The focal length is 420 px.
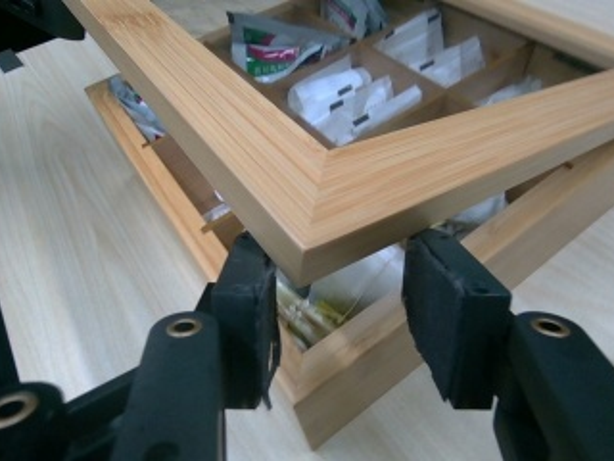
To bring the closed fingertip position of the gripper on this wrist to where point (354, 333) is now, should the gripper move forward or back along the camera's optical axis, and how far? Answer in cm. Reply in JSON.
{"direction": "forward", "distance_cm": 2.7}

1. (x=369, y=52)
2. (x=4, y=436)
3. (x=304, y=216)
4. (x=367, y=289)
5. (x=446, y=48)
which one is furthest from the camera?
(x=446, y=48)

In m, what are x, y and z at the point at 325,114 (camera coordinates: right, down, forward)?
(0.010, -0.062, 0.223)

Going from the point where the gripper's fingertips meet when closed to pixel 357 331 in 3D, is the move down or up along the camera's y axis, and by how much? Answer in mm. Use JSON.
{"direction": "down", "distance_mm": 27}

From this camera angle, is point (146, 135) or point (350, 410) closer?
point (350, 410)

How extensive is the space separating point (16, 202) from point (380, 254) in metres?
0.277

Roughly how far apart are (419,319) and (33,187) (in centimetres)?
32.4

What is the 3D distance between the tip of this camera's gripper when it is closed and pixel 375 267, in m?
0.063

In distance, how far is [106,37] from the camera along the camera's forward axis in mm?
167

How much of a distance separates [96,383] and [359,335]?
0.502ft

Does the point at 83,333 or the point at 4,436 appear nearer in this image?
the point at 4,436

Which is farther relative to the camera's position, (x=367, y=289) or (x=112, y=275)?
(x=112, y=275)

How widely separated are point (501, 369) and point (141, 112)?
0.722 feet

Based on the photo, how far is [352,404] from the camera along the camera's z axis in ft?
0.557

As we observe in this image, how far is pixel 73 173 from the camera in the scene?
31.5 centimetres

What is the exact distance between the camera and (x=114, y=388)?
0.062m

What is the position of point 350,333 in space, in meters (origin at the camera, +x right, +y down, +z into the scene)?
(0.014, 0.034, 0.139)

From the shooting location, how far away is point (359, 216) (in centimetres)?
8.2

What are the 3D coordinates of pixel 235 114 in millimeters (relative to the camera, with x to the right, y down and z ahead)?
(-19, -30, 109)

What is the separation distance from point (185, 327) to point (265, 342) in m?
0.015

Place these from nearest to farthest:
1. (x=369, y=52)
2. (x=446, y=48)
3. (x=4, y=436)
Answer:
1. (x=4, y=436)
2. (x=369, y=52)
3. (x=446, y=48)

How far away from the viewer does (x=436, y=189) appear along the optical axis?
0.300ft

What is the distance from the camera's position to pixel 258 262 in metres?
0.081

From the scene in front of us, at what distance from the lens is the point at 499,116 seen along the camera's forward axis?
0.133 metres

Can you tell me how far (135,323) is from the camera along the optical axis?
0.232 m

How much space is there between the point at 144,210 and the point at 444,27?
23.4cm

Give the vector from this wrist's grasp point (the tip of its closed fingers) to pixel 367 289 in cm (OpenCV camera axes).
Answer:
(1.7, 1.8, 5.9)
